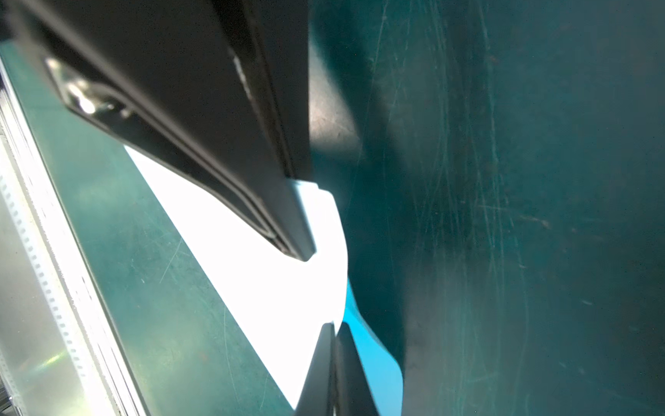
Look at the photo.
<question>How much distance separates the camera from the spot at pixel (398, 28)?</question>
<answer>That's 11.0 cm.</answer>
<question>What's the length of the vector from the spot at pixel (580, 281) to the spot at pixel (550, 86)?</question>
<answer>Roughly 7.2 cm in a straight line.</answer>
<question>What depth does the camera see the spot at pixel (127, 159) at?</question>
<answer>Somewhere near 20.7 cm.</answer>
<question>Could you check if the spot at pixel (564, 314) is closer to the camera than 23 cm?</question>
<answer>Yep</answer>
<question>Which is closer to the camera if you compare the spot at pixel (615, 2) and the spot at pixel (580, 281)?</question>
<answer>The spot at pixel (615, 2), by the look of it.</answer>
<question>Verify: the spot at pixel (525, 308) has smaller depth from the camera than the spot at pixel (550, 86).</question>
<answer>Nope</answer>
